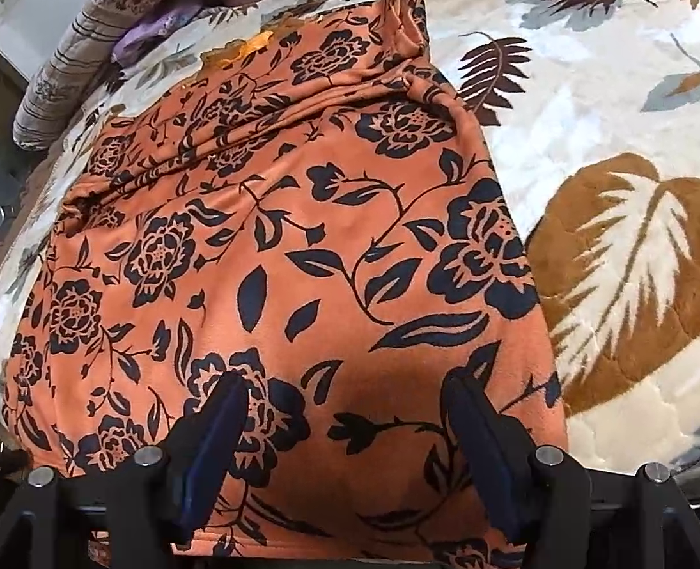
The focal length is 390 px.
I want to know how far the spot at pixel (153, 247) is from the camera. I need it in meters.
0.264
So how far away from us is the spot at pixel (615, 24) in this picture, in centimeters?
21.7
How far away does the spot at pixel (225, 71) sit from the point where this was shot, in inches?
15.0
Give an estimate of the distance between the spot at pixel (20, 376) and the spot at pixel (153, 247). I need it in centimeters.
20.6
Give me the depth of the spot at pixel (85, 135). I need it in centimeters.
61.2
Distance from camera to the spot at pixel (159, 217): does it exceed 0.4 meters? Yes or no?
no
